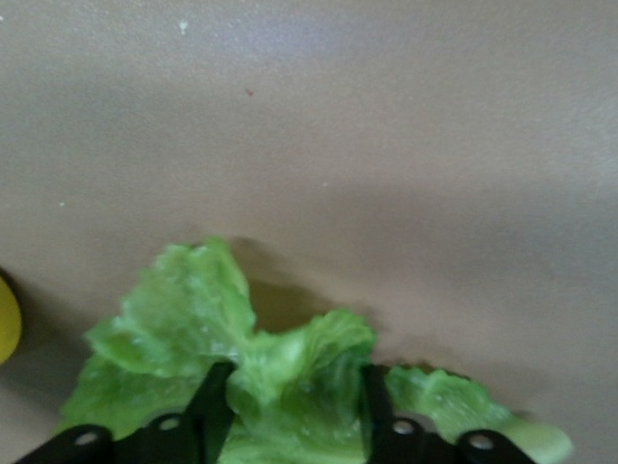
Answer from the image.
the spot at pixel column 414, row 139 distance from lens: 133mm.
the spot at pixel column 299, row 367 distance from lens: 136mm.
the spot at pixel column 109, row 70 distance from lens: 140mm.
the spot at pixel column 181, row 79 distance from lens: 138mm.
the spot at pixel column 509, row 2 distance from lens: 121mm.
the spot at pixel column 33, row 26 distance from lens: 140mm.
